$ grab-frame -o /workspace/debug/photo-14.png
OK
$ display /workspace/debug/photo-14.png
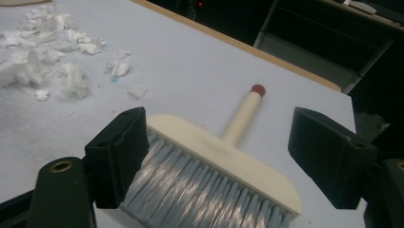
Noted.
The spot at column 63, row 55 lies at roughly 11.1 inches from the camera.
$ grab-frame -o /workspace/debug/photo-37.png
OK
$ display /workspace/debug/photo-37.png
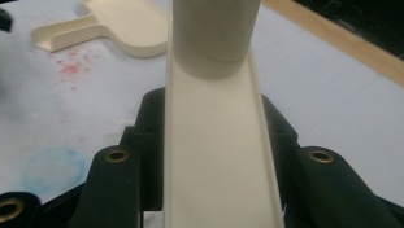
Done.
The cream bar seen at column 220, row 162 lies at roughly 3.0 inches from the camera.
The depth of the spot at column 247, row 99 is 3.5 inches.
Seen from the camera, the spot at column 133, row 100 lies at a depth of 11.6 inches.
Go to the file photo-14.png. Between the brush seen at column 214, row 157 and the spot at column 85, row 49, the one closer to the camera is the brush seen at column 214, row 157.
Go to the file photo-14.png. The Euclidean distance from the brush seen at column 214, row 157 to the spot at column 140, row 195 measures 2.8 inches.
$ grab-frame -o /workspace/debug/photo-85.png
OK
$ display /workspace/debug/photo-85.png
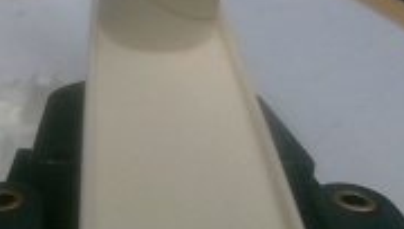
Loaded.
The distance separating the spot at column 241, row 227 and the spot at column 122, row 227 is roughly 0.7 inches.
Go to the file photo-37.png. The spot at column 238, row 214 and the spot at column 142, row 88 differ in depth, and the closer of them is the spot at column 238, row 214.
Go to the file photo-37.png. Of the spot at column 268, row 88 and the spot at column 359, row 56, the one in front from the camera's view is the spot at column 268, row 88.
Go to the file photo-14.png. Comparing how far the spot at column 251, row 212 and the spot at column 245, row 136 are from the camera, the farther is the spot at column 245, row 136.
